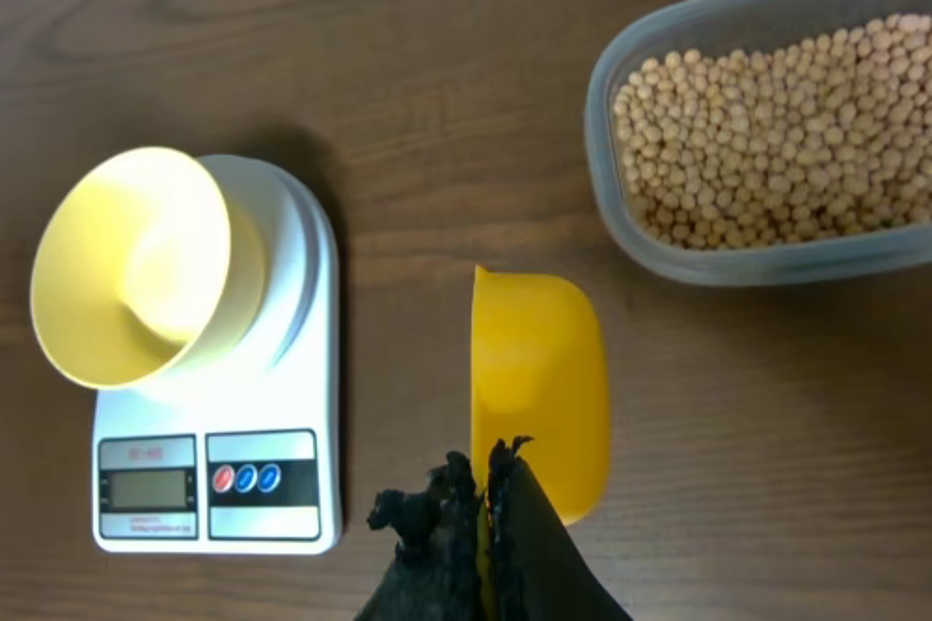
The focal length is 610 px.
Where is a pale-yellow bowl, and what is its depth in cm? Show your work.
Position in the image: (148, 278)
Endpoints: (31, 300), (253, 230)
Apparent size = √((253 − 31)² + (300 − 230)²) = 233 px
Actual size ≈ 11.9 cm
Distance = focal length × actual size ÷ apparent size = 610 × 11.9 ÷ 233 = 31.2 cm
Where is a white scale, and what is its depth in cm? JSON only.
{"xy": [215, 442], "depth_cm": 32.4}
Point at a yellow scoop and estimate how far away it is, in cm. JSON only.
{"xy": [537, 358], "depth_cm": 11.0}
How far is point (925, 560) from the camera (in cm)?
24.0
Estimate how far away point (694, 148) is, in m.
0.253
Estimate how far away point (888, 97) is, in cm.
24.2
